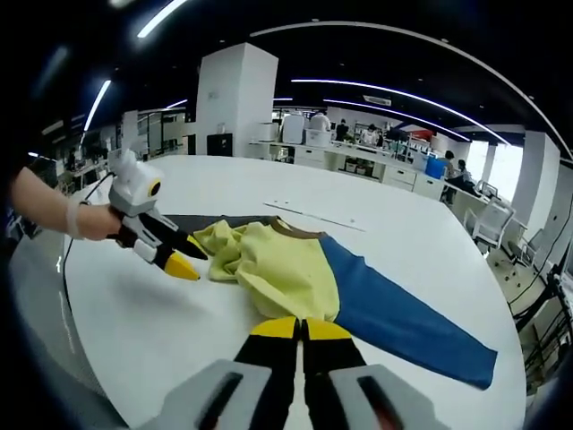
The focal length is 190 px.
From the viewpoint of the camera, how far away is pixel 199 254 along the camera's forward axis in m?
0.266

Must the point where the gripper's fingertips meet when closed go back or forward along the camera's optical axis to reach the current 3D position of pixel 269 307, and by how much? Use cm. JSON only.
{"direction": "forward", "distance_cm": 6.1}

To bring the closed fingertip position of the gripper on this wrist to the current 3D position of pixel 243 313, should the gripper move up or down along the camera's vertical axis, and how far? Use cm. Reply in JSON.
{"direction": "down", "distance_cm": 5.9}

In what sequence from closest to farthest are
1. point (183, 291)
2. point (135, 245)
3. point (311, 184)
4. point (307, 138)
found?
point (135, 245), point (183, 291), point (311, 184), point (307, 138)

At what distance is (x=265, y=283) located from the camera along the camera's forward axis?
201mm

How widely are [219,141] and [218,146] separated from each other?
8.5 centimetres

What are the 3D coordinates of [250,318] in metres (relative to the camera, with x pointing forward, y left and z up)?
(0.222, 0.062, -0.118)

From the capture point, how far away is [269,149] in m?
2.822

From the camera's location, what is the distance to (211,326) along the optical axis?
0.662ft

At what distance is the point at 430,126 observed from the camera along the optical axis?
4.269m

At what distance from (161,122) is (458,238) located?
6552 mm

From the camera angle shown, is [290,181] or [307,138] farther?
[307,138]

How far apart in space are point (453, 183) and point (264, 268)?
99.60 inches

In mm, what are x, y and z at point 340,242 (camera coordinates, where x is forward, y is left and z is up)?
(397, -93, -29)

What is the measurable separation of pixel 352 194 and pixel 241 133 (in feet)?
8.093

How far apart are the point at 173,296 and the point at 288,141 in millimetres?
2467

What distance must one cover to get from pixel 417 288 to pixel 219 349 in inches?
12.98

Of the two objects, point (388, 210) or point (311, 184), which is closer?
point (388, 210)

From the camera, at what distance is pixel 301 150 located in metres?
2.263

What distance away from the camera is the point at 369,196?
2.240 ft

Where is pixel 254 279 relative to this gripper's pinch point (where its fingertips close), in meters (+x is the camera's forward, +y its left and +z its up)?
(0.074, 0.059, -0.001)

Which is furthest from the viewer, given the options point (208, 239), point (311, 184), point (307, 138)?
point (307, 138)

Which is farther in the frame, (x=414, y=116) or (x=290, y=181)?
(x=414, y=116)

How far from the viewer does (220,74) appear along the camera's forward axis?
6.712 feet

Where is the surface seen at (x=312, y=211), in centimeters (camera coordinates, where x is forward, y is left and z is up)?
(51.4, -4.3, 4.6)

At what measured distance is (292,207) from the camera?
0.524 metres

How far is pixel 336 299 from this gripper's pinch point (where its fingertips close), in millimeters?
138
